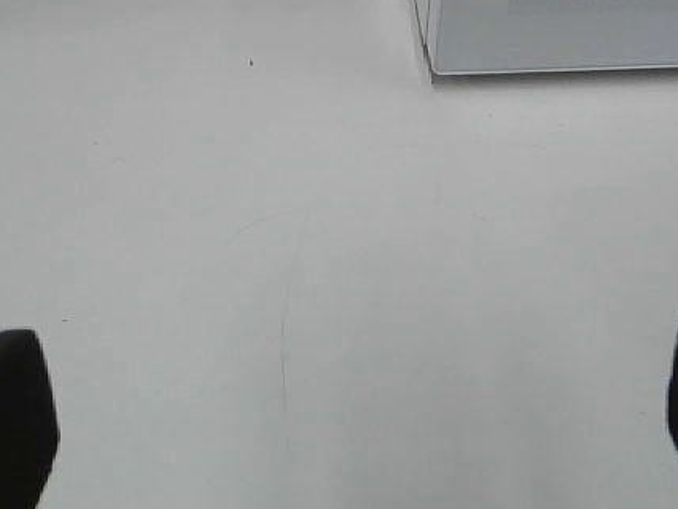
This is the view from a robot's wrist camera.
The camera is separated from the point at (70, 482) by 0.37 metres.
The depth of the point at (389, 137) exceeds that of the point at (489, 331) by 0.09 metres.
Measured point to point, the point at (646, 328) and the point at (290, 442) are 0.20 metres apart.
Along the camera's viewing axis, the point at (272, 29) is 0.58 metres out.
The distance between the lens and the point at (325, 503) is 0.36 metres.
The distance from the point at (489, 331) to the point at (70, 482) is 0.22 metres.
